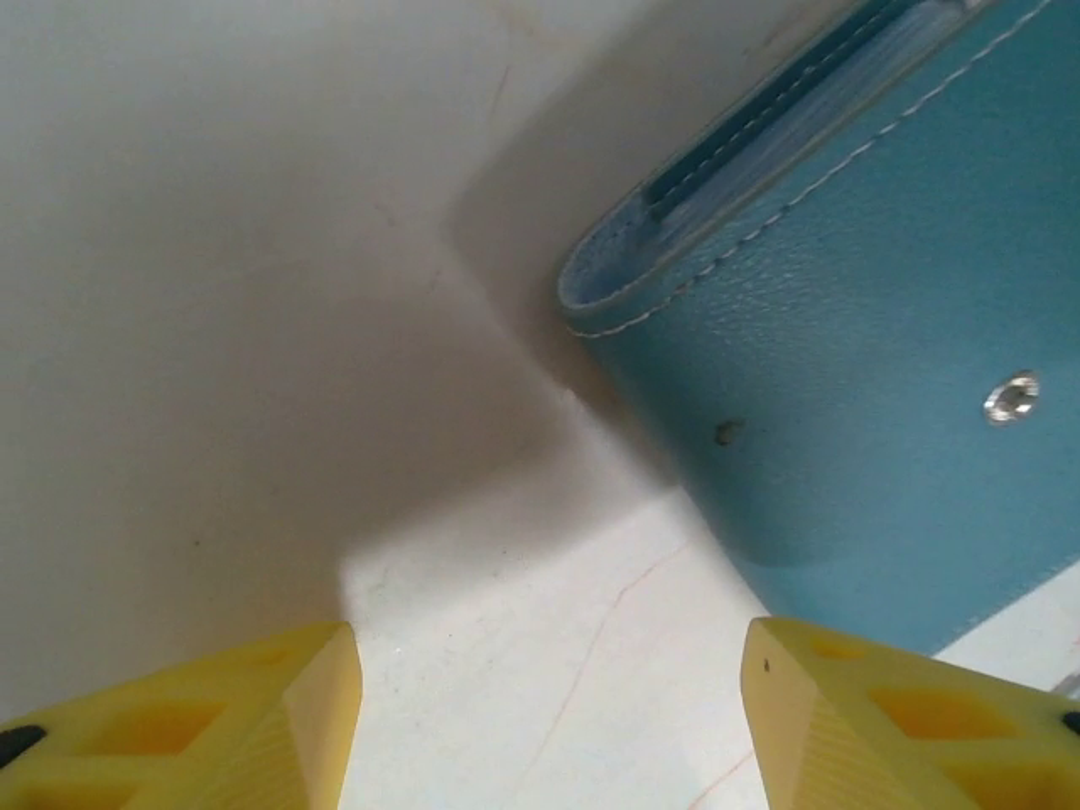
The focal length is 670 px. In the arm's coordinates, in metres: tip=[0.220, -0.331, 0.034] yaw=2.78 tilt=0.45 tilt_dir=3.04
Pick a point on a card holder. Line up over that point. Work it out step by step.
Card holder: at (861, 372)
Spot straight below the gripper: (508, 589)
Error right in the image ≈ 0.040 m
Error up in the image ≈ 0.038 m
Image right, in the arm's axes = (cos(yaw), sin(yaw)) = (cos(2.78), sin(2.78)) = (-0.935, 0.354)
Image up, in the arm's axes = (-sin(yaw), cos(yaw)) = (-0.354, -0.935)
Move = error right * image right + error up * image up = 0.040 * (-0.935, 0.354) + 0.038 * (-0.354, -0.935) = (-0.051, -0.021) m
Goal = tip + move = (0.220, -0.331) + (-0.051, -0.021) = (0.169, -0.352) m
Length of the move = sqrt((-0.051)^2 + (-0.021)^2) = 0.055 m
Lined up already (within 0.02 m)? 0.055 >= 0.02, so no
